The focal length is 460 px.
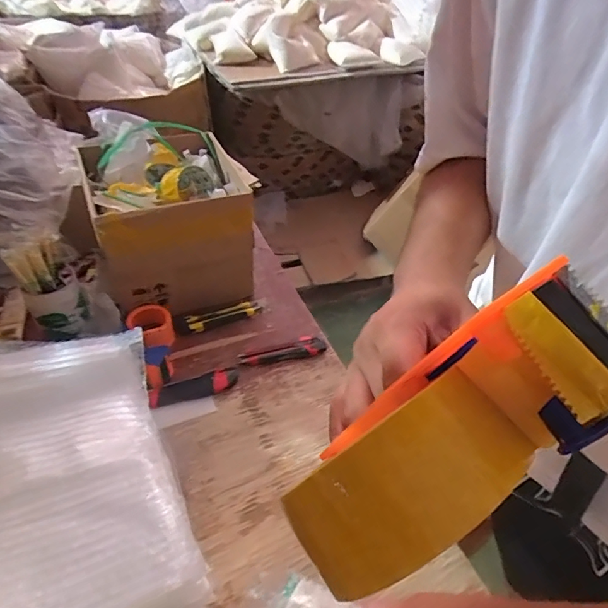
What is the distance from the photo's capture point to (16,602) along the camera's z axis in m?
0.396

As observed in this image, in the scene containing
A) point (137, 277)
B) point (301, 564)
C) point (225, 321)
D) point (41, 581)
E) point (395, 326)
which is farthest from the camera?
point (225, 321)

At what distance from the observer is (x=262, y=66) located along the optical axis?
197.6 centimetres

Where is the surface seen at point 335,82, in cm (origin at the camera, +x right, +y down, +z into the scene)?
(13.4, -94.9, 196.4)

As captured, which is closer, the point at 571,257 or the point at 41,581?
the point at 571,257

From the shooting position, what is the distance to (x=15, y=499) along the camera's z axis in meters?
0.463

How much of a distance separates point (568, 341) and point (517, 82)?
19.8 cm

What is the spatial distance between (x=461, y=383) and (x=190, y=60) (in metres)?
2.349

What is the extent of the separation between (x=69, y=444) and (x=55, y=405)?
0.058m

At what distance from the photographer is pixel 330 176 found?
7.822ft

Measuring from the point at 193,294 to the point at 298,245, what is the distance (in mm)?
1268

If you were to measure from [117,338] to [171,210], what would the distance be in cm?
21.7

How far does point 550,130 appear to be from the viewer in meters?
0.276

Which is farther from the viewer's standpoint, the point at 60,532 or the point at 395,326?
the point at 60,532

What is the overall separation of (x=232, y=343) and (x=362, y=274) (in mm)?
1205

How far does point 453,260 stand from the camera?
330mm

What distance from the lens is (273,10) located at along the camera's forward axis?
2030 millimetres

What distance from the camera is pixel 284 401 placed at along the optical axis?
0.738 metres

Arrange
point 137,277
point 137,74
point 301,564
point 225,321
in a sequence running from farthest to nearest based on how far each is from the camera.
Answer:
point 137,74
point 225,321
point 137,277
point 301,564

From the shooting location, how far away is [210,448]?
2.199ft

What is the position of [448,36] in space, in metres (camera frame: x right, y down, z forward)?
(0.108, -0.200, 0.342)

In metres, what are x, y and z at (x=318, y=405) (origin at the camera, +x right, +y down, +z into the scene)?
(0.024, 0.161, 0.729)

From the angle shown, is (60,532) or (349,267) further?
(349,267)
